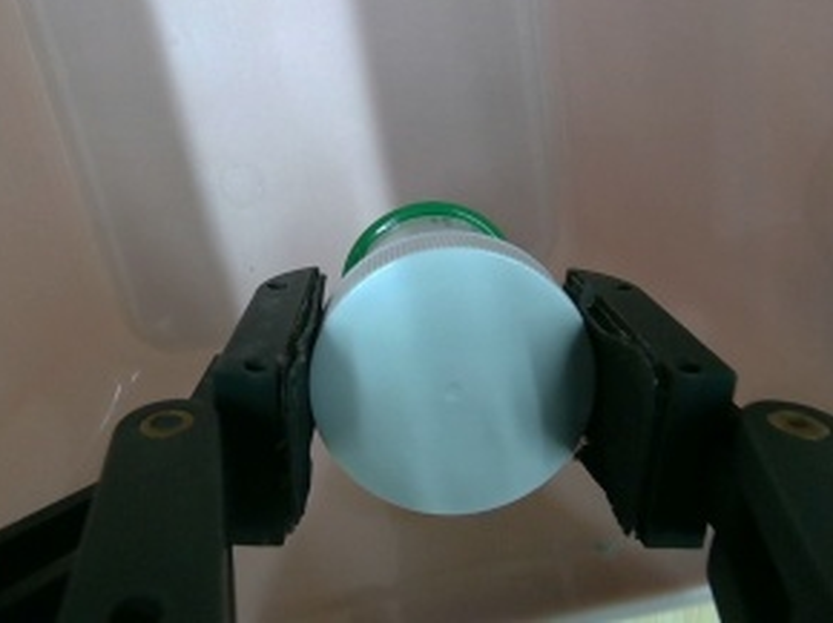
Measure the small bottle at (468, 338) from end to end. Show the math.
Real size ~ 3.9 cm
Opposite edges: (393, 503), (511, 244)
Apparent size = sqrt((511 - 393)**2 + (503 - 244)**2) = 285 px
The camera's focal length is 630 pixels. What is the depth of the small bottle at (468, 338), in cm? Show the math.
Distance = focal length * real size / apparent size = 630 * 3.9 / 285 = 8.6 cm
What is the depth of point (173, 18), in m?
0.17
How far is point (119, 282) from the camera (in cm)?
19.2
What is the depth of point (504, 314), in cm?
7.7
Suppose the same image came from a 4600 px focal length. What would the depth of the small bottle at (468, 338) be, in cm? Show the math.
Distance = focal length * real size / apparent size = 4600 * 3.9 / 285 = 62.9 cm
